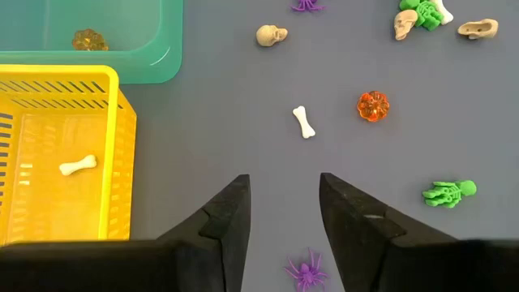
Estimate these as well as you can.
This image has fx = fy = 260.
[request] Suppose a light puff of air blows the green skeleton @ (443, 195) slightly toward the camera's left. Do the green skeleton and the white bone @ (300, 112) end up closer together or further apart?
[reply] closer together
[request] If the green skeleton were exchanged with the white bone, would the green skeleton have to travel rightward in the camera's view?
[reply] no
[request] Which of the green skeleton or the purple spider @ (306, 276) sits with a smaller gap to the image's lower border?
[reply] the purple spider
